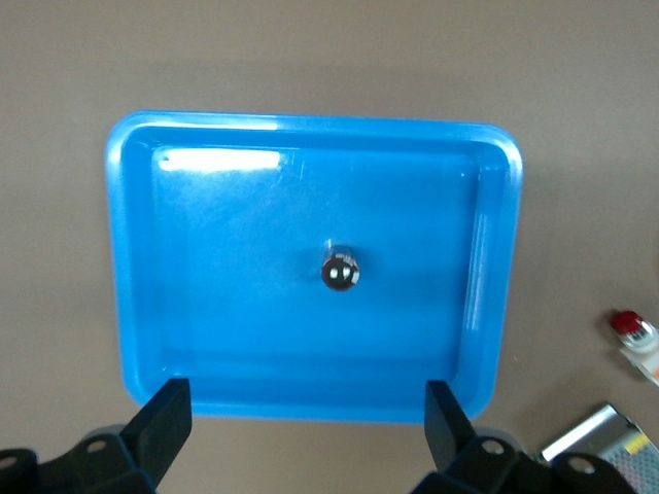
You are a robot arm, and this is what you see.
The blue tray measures 33.3 cm across.
